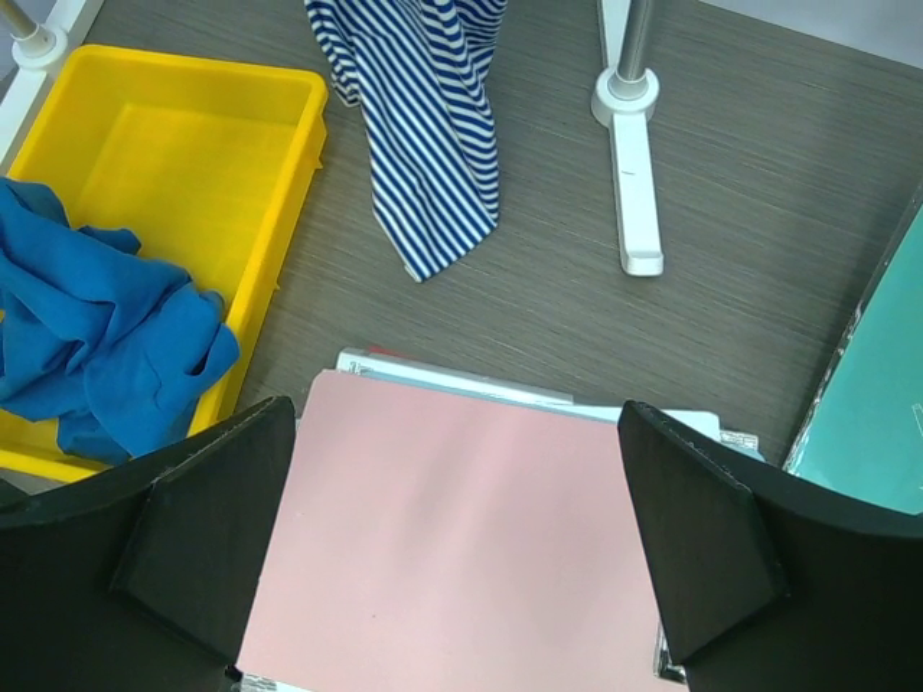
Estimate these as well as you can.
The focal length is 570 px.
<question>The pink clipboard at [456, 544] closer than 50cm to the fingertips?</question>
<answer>yes</answer>
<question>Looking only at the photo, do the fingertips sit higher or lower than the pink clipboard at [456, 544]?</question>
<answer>higher</answer>
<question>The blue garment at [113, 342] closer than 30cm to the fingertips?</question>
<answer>no</answer>
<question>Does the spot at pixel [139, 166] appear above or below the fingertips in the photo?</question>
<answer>above</answer>
